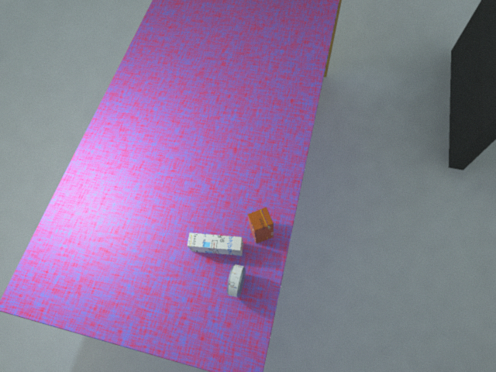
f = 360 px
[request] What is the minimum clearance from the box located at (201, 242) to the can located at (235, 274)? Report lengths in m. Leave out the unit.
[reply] 0.038
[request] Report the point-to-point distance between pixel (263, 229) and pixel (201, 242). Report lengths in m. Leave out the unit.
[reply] 0.190
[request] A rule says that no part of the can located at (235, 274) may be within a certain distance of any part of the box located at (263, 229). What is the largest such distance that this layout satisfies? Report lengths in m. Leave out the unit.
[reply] 0.085
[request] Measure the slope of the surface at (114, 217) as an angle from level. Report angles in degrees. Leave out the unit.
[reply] 0
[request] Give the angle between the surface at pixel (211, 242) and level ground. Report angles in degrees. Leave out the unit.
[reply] 0
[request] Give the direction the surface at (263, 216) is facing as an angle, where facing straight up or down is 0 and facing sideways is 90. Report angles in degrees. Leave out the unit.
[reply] 0
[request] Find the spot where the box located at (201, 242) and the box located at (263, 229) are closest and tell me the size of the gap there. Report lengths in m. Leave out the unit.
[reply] 0.035
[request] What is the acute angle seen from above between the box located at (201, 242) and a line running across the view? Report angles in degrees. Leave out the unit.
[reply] 6
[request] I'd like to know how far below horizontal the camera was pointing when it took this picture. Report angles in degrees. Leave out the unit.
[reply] 65
